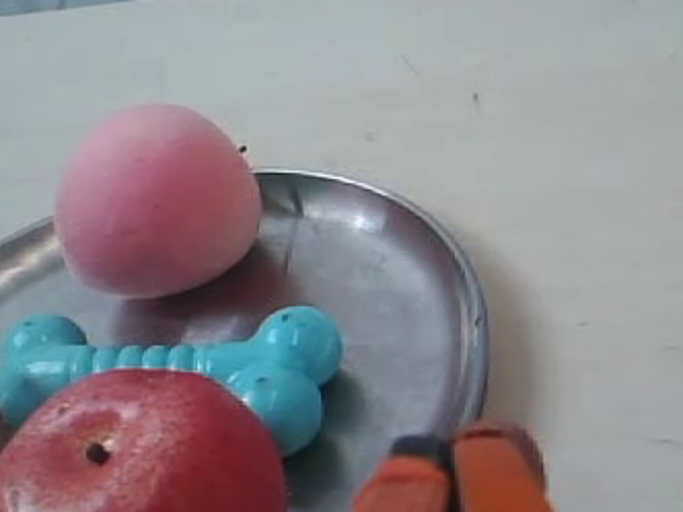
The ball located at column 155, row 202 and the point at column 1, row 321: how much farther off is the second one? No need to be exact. 7 centimeters
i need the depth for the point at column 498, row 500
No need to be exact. 10 centimeters
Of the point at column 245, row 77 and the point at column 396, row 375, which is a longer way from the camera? The point at column 245, row 77
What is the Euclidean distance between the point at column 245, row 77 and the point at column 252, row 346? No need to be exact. 28 centimeters
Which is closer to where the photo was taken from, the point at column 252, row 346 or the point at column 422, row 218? The point at column 252, row 346
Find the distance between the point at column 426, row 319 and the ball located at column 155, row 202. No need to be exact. 11 centimeters
